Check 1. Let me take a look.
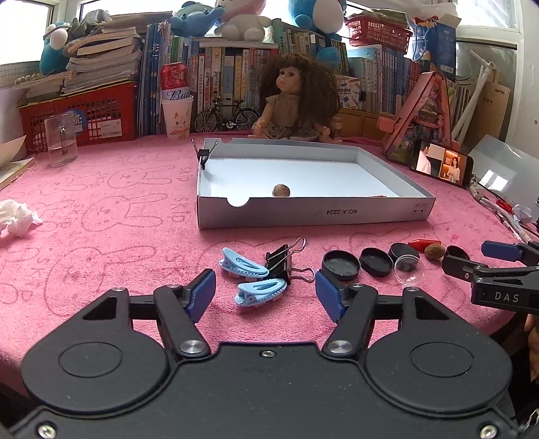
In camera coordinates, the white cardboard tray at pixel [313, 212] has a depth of 25.1 centimeters.
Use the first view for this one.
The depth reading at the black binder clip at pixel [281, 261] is 18.8 centimeters.
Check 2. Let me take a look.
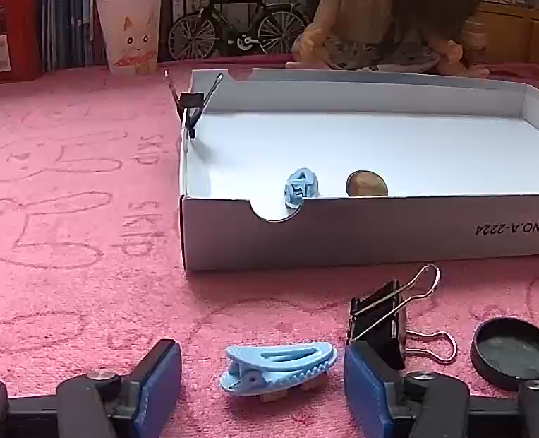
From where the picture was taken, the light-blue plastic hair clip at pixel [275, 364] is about 15.6 centimeters away.
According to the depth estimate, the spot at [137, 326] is 19.0 centimeters from the camera.
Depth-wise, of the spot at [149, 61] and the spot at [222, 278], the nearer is the spot at [222, 278].
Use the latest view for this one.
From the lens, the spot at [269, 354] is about 16.0 centimeters away.
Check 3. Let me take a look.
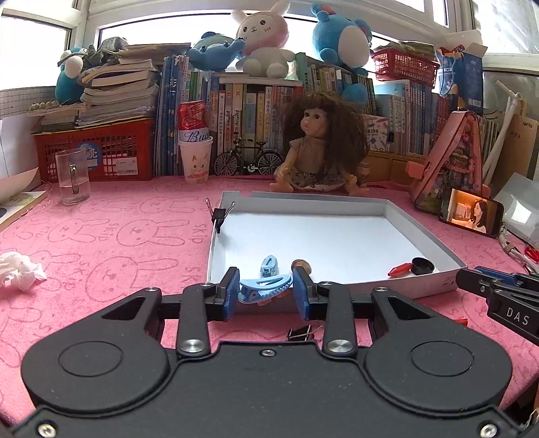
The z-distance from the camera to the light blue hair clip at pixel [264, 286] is 15.5 centimeters.
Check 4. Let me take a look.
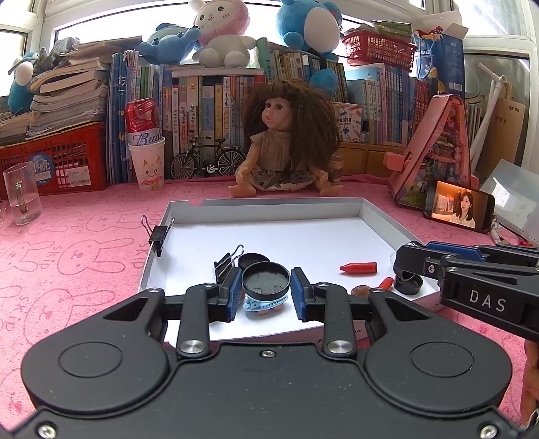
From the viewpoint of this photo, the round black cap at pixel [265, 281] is 16.3 centimeters away.
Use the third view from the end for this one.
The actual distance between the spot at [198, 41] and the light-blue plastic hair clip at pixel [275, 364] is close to 51.3 centimeters.
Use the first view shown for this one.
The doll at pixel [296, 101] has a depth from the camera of 53.6 centimeters.
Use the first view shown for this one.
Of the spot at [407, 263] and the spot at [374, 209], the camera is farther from the spot at [374, 209].
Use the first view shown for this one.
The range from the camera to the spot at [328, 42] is 59.0 centimeters.
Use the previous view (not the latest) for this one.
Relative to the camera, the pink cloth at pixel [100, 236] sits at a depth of 30.1 centimeters.
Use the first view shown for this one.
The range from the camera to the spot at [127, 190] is 29.8 centimeters.
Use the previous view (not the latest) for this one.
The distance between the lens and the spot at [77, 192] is 38.7 centimeters.
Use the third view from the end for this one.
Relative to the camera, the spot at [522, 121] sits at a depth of 42.9 centimeters.
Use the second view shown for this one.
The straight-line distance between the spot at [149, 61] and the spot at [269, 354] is 46.1 centimeters.
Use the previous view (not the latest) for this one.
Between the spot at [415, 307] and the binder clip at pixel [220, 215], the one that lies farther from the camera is the binder clip at pixel [220, 215].
